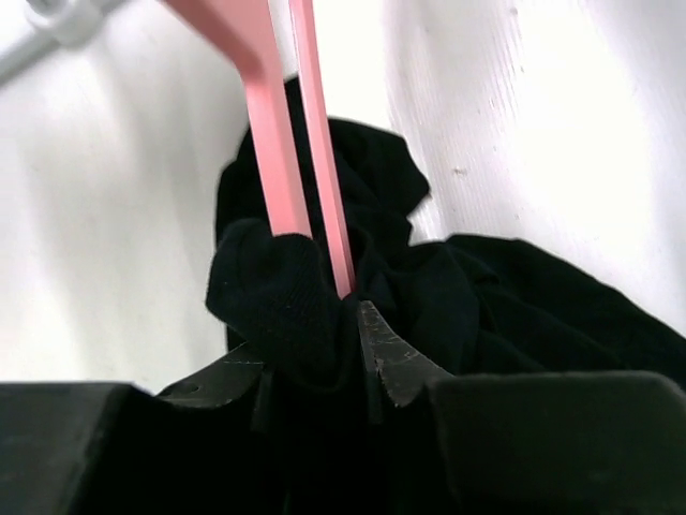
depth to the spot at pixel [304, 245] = 9.9 cm
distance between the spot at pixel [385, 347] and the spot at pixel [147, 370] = 31.1 cm
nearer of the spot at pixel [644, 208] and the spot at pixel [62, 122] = The spot at pixel [644, 208]
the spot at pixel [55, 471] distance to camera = 3.0 cm
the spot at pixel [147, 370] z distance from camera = 34.6 cm
